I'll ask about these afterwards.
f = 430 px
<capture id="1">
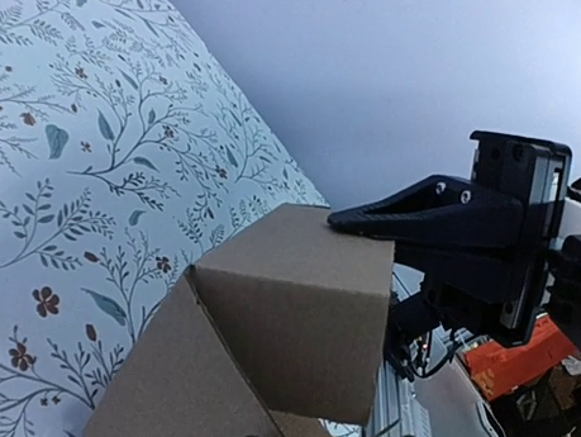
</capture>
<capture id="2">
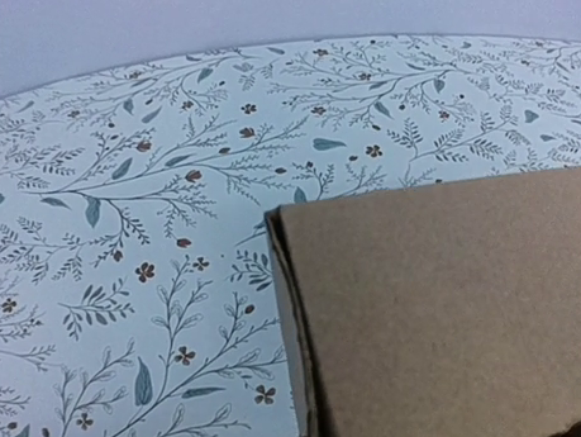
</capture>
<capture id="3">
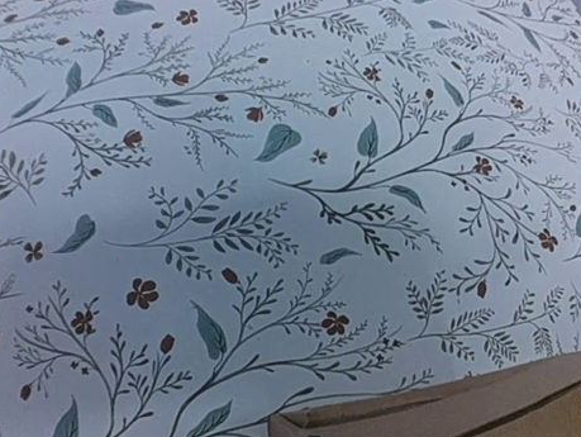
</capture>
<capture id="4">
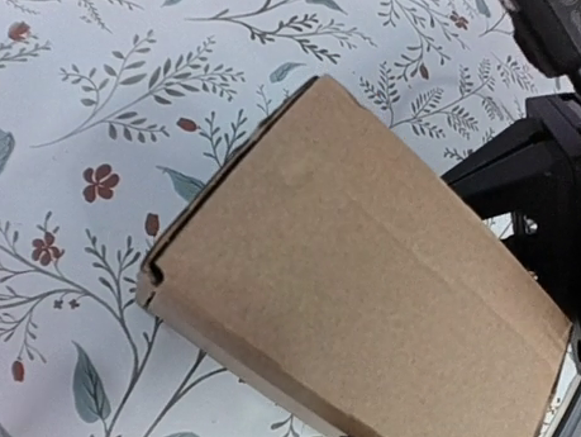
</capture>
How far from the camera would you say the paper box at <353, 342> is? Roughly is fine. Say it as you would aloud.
Eighty-seven millimetres
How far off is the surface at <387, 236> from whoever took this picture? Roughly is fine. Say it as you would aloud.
Ninety-four millimetres
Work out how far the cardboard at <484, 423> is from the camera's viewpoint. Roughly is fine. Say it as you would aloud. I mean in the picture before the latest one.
Seventy-six millimetres
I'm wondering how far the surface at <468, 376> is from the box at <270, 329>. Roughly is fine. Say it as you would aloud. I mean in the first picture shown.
Nine hundred eighty millimetres
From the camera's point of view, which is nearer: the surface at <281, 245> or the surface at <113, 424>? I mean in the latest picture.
The surface at <281, 245>
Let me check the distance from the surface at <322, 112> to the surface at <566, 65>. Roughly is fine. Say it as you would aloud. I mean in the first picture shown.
Four hundred fifty-four millimetres
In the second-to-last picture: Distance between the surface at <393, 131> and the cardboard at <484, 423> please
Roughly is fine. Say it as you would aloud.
Two hundred thirty-seven millimetres
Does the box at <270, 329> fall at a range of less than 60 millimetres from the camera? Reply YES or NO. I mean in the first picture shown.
NO
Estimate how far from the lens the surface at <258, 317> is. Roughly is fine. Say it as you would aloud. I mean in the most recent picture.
Eighty-two millimetres
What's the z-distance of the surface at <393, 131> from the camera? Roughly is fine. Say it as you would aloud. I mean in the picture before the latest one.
Two hundred eighty-seven millimetres
